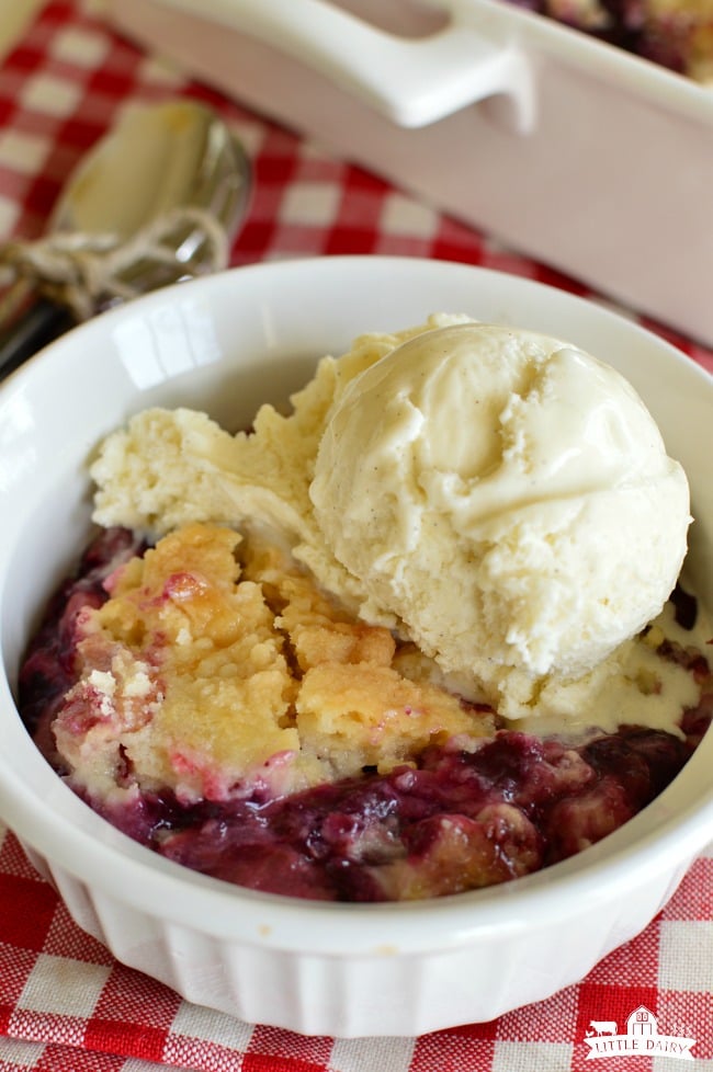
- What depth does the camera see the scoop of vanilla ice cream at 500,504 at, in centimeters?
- 24 cm
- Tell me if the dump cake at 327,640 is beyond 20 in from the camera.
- nope
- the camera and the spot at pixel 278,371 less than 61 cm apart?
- yep
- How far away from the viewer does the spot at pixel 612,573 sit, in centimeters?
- 25 cm
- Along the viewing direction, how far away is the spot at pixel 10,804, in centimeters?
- 23 cm
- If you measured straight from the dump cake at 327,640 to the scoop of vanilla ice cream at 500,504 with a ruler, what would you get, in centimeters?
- 3 cm
